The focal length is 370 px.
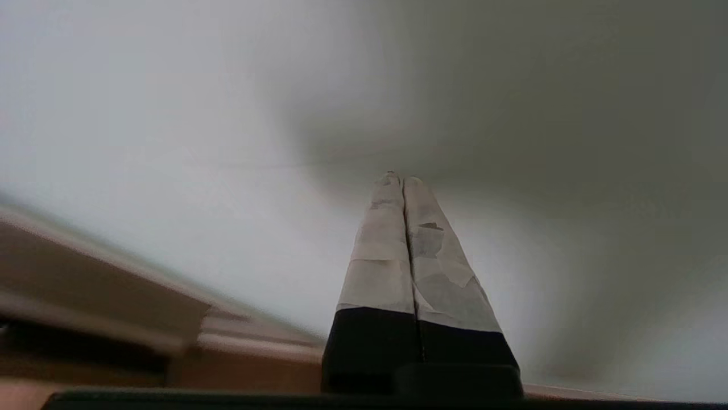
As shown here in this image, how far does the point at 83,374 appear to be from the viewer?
78.3cm

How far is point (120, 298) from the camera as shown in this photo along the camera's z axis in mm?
751

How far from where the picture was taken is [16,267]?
1.928 feet

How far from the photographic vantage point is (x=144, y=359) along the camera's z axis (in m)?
0.953

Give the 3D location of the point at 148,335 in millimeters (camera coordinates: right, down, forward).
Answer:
(-499, 294, 832)

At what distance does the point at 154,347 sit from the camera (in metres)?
0.991

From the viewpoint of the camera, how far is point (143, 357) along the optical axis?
0.951 meters

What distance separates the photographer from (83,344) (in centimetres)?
83.5

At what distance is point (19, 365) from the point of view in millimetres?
680

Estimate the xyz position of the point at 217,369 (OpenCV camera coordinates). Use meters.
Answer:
(-0.394, 0.435, 0.970)

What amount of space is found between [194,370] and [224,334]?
161 millimetres

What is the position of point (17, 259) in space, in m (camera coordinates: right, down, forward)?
(-0.567, 0.085, 0.589)

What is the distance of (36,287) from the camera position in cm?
61.4
